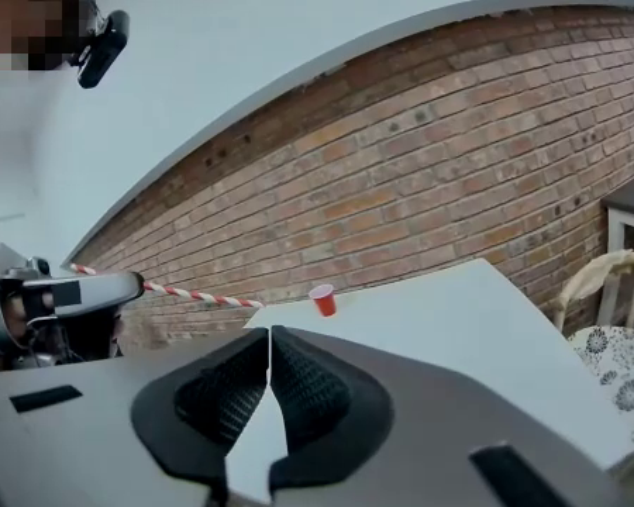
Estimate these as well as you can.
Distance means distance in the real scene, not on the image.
The point at (303,104) and the point at (245,309): distance? No need to be exact.
Answer: about 0.86 m
Where along the depth axis is the point at (303,104), counting from the camera? No need to be exact.
Answer: about 0.62 m
What is the depth value of the point at (161,309)? No need to be exact.
Answer: about 1.03 m
Find the depth of the point at (151,242). No need to be exact.
Answer: about 0.89 m
Measure the point at (151,242) to the point at (226,272), straight line. No need to be exact.
Answer: about 0.48 m
What's the distance from my viewpoint to the point at (226,272)? No need to be exact.
Answer: about 0.87 m
Determine whether the point at (336,176) is positioned at a distance of less than 0.9 m from the camera.
Answer: yes
Which is closer: the point at (213,176), the point at (245,309)?
Answer: the point at (213,176)
